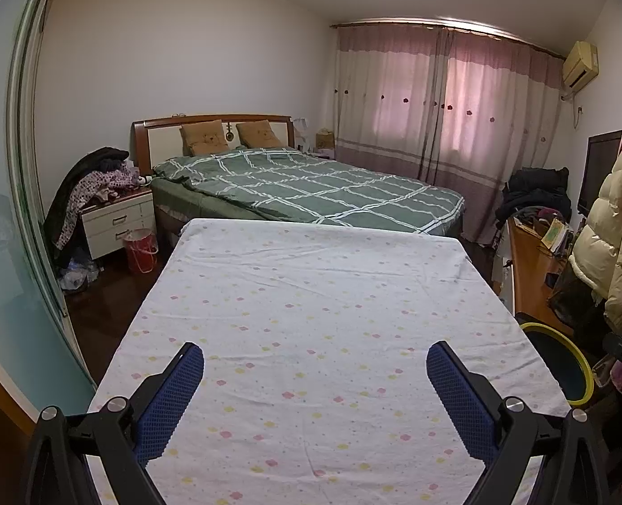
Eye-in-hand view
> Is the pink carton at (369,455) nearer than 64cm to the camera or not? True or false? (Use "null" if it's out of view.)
null
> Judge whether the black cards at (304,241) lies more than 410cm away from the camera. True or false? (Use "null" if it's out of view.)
null
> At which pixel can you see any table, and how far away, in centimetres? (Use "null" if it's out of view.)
(314,298), 40cm
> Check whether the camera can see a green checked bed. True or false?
True.
